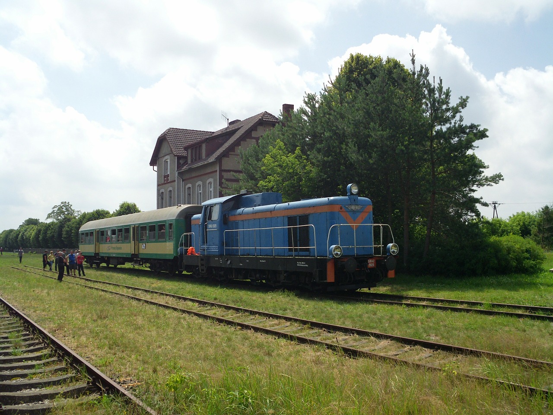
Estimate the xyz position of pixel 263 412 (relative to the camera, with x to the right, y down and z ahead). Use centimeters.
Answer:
(-14, 221, 485)

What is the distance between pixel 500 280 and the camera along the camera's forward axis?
54.2 feet

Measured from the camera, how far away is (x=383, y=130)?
19.2 m

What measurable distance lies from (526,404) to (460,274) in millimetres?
14432

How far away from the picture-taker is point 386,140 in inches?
734

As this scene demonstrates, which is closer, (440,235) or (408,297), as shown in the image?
(408,297)

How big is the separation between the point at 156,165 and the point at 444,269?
3428 cm

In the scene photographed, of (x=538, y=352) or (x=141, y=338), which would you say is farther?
(x=141, y=338)

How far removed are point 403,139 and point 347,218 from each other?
6411 mm

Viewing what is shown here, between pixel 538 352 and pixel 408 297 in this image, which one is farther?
pixel 408 297

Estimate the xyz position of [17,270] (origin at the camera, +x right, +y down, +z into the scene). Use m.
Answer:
(-17.97, 4.35, 31.23)

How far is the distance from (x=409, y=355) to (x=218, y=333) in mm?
3972

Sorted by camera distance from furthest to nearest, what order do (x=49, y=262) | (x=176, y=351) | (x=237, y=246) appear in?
(x=49, y=262) → (x=237, y=246) → (x=176, y=351)

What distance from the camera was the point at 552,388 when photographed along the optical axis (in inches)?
199

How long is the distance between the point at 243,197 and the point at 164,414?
13805mm

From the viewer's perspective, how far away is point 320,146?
70.7 feet

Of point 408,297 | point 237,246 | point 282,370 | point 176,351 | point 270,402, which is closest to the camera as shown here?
point 270,402

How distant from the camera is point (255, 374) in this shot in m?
5.98

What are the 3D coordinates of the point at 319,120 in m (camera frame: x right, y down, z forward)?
(2.15, -4.40, 22.80)

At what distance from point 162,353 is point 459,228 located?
14504 mm

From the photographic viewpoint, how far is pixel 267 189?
24562 millimetres

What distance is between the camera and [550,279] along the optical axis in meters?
16.7

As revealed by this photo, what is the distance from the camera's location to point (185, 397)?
5.41m
